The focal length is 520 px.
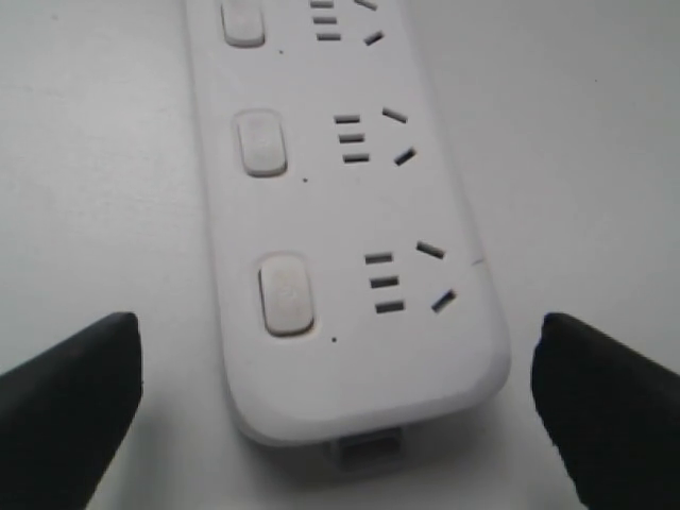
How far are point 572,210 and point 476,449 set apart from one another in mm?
86

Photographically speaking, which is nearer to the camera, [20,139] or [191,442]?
[191,442]

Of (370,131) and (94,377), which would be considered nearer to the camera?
(94,377)

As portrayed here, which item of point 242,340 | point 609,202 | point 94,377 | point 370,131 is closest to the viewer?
point 94,377

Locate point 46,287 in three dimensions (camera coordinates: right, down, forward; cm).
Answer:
(-7.9, 1.5, 14.4)

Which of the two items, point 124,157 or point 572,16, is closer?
point 124,157

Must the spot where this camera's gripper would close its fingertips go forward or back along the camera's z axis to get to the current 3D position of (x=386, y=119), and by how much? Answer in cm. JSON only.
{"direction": "forward", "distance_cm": 2.3}

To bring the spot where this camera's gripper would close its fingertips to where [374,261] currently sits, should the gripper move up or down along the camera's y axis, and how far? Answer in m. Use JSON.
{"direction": "up", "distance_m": 0.025}

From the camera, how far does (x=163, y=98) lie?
172 mm

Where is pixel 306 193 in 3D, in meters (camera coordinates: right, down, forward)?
(-0.008, -0.009, 0.130)

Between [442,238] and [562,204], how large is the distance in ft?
0.235

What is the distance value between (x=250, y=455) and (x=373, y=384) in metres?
0.043

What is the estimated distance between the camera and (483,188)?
177 mm

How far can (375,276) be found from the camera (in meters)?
0.124

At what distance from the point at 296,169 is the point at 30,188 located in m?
0.082

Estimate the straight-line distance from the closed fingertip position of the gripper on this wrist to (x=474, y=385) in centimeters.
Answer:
3.0

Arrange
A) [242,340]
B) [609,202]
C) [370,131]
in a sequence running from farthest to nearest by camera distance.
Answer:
[609,202] → [370,131] → [242,340]

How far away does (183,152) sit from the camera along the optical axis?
0.543 feet

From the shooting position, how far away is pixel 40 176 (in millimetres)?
155

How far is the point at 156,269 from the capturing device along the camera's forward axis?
0.150 metres

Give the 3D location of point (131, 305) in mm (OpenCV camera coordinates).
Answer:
(-57, 20, 145)

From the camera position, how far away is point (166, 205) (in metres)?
0.158

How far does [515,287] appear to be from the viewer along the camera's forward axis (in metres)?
0.165

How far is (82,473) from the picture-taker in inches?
3.38

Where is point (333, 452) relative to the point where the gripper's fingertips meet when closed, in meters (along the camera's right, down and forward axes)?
(-0.003, 0.025, 0.016)

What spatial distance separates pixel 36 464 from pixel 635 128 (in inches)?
8.28
